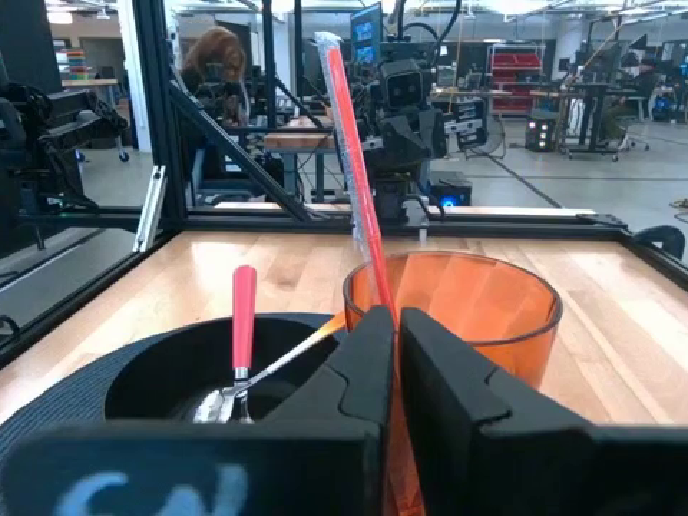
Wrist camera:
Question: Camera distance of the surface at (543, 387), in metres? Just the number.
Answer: 0.404

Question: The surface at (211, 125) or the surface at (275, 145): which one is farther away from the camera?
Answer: surface at (275, 145)

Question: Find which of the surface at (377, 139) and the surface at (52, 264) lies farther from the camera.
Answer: surface at (52, 264)

